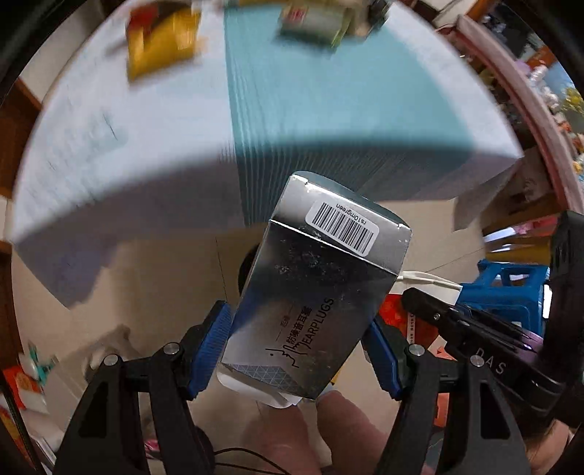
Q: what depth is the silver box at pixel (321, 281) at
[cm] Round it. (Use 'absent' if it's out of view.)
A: 9 cm
